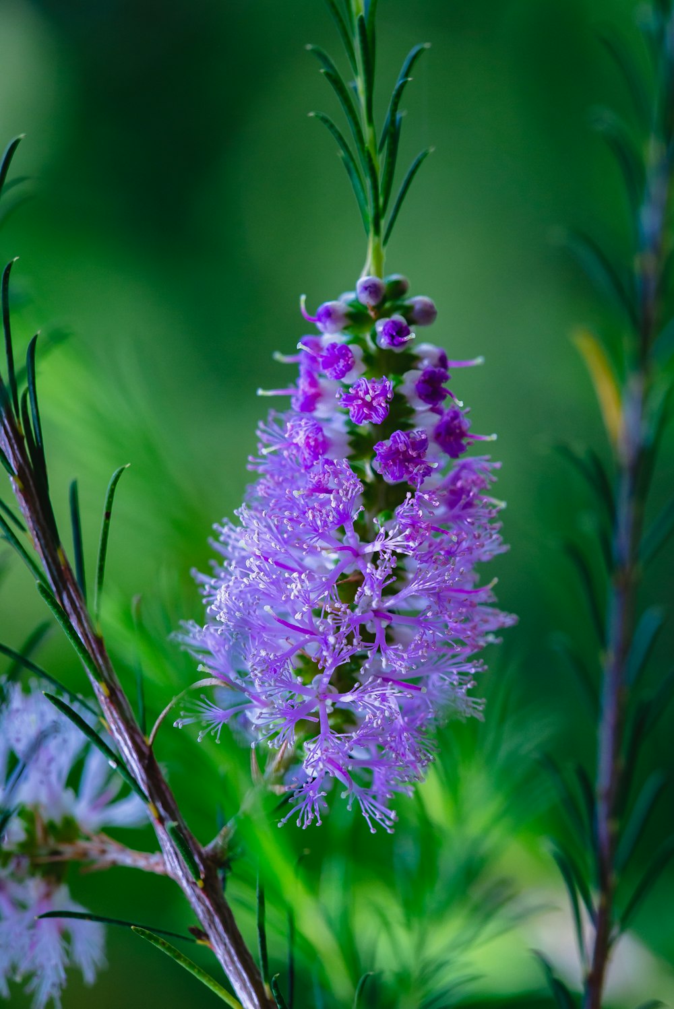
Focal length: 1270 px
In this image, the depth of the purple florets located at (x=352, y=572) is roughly 13.4 cm.
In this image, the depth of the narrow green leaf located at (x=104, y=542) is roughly 12.4 cm.
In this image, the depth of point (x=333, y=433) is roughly 13.3 cm.
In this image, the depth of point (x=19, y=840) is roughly 15.7 cm.
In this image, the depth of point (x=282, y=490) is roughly 13.4 cm.
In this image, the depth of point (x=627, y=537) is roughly 15.9 cm.
